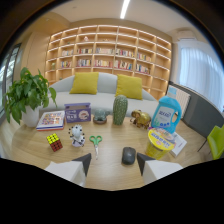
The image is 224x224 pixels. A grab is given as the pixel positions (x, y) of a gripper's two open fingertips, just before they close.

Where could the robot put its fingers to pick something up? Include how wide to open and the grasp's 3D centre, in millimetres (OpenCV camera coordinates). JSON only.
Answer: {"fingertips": [[68, 135], [86, 129]], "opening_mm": 89, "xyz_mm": [-148, 86, 351]}

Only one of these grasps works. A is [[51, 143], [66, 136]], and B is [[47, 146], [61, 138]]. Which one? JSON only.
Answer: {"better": "B", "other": "finger_hits_object"}

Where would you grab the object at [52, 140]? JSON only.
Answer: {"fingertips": [[46, 143], [62, 142]]}

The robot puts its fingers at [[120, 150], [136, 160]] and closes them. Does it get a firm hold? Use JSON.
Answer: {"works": true}

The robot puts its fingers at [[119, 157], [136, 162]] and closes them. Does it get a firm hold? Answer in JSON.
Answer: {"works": true}

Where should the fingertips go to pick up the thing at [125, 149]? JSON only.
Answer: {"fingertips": [[119, 154], [136, 157]]}

